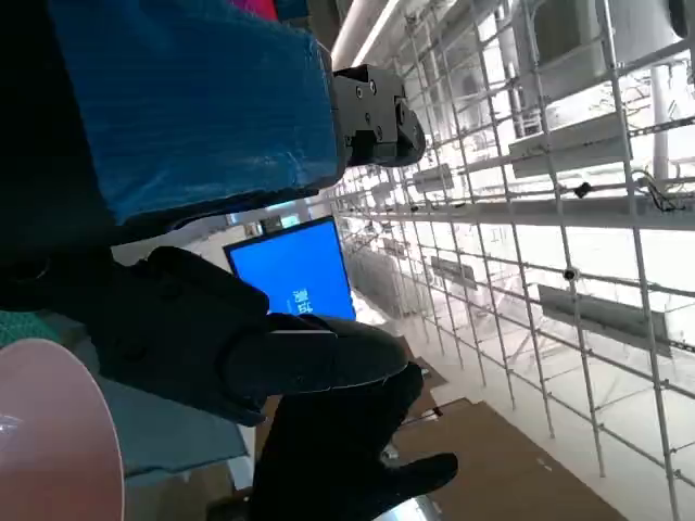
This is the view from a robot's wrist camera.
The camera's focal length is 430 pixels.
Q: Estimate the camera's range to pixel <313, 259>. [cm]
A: About 138.1 cm
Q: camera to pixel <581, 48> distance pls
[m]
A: About 2.617 m
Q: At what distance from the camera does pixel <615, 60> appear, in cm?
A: About 246.9 cm
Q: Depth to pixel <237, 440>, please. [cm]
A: About 109.8 cm
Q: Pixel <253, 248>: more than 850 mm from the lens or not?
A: Yes
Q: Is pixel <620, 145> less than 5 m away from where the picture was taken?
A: Yes
